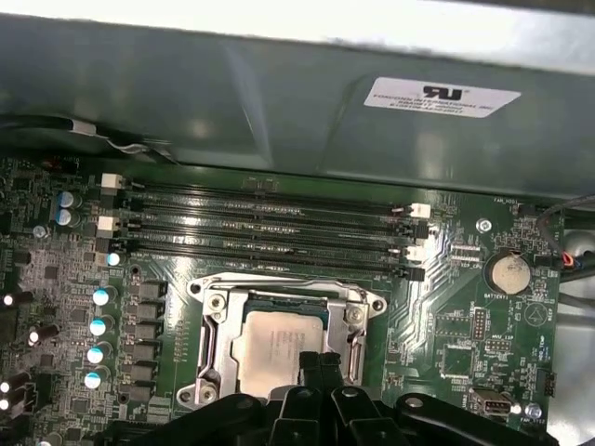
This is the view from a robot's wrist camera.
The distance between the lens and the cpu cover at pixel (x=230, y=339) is 18.2 centimeters.
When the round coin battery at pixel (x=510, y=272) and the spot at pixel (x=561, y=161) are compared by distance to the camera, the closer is the spot at pixel (x=561, y=161).
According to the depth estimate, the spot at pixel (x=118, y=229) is 17.4 centimeters from the camera.
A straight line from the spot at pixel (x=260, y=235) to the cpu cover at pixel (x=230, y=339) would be 5.4 centimeters long.
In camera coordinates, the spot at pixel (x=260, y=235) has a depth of 18.7 centimeters.
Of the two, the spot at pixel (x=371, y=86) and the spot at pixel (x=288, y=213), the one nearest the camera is the spot at pixel (x=371, y=86).
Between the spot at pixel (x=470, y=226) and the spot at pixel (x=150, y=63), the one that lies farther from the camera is the spot at pixel (x=470, y=226).
